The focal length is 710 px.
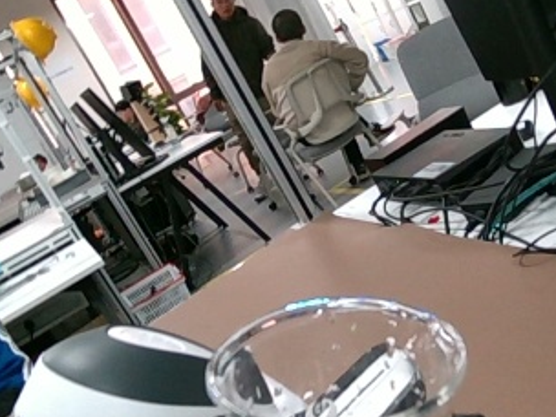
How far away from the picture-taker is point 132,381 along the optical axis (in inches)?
13.61

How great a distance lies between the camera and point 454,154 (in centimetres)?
119.2

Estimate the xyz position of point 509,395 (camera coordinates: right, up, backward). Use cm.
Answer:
(20.2, -16.5, -59.9)

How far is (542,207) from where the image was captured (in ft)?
3.059

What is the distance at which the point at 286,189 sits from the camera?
1399mm

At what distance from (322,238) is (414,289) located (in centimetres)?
39.9

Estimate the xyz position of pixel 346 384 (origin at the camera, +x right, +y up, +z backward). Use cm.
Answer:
(1.6, -4.1, -16.4)

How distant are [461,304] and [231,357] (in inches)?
26.78

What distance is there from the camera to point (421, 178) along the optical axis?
46.03 inches

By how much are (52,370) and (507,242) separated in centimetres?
68.0

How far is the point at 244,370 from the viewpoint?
154 mm

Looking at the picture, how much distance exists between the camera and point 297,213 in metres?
1.414

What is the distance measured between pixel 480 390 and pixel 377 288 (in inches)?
13.09

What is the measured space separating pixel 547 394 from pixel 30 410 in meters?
0.413

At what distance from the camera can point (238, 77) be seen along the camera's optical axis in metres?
1.360

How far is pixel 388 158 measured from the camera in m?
1.373

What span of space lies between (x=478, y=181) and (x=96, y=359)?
2.712ft

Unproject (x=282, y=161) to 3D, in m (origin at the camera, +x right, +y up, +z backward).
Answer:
(0.012, 0.090, -1.383)
